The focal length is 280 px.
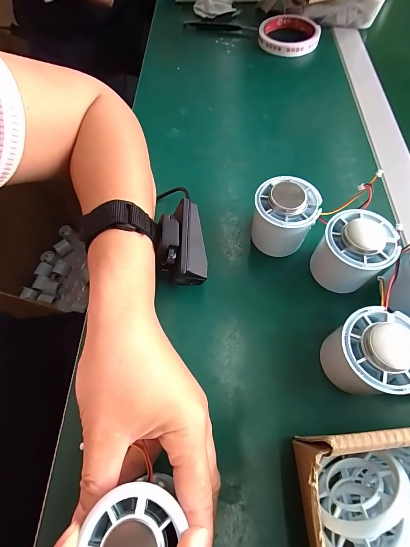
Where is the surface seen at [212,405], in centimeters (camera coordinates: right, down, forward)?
(0.6, 10.2, 22.0)

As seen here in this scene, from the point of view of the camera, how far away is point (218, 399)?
0.221 m

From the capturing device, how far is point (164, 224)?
0.754 ft

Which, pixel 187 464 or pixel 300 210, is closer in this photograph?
pixel 187 464

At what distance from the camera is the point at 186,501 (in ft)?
0.496

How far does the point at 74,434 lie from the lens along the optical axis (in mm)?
220

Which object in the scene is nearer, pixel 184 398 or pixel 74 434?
pixel 184 398

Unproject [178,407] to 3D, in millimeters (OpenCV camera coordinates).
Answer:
(-15, 75, 159)

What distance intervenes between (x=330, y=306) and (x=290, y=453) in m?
0.121

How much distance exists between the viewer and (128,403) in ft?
0.508

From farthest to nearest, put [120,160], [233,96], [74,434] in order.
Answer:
1. [233,96]
2. [120,160]
3. [74,434]

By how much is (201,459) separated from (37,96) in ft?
0.958

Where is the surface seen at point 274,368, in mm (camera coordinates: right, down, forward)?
(57, 77, 232)

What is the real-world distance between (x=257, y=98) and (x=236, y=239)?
0.222 meters

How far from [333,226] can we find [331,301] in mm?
69

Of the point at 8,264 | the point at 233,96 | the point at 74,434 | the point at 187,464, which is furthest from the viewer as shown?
the point at 8,264

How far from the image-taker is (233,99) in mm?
392

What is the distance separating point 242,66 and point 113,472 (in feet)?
1.677

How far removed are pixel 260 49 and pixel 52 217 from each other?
919mm

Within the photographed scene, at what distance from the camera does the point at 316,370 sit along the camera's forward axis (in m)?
0.228

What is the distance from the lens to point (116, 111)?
0.268 meters

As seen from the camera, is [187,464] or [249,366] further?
[249,366]

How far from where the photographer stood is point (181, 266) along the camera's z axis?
0.723 ft
